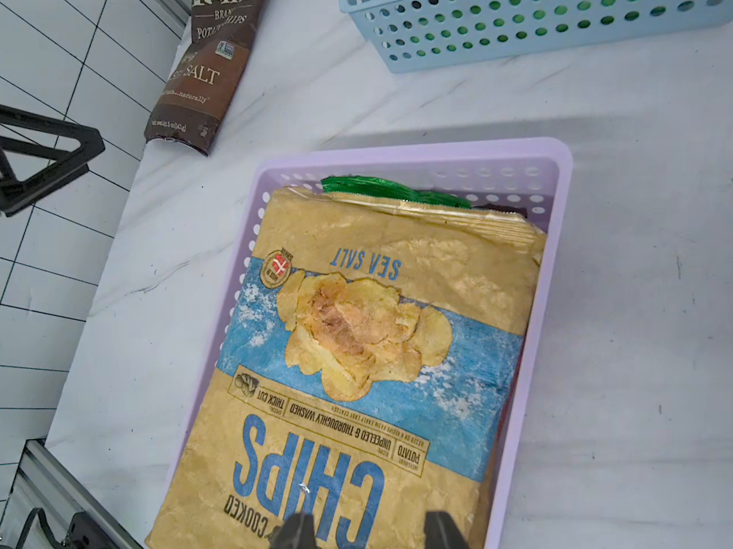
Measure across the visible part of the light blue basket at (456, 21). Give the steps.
Real size ≈ 27.2 cm
Edges: (357, 25), (715, 25)
Apparent size = 715 − 357 = 358 px
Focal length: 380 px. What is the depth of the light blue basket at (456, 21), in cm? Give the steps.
Distance = focal length × real size / apparent size = 380 × 27.2 / 358 = 28.9 cm
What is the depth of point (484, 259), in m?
0.230
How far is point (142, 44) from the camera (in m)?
0.649
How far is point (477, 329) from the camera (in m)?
0.225
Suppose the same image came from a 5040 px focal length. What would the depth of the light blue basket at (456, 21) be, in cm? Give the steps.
Distance = focal length × real size / apparent size = 5040 × 27.2 / 358 = 382.9 cm
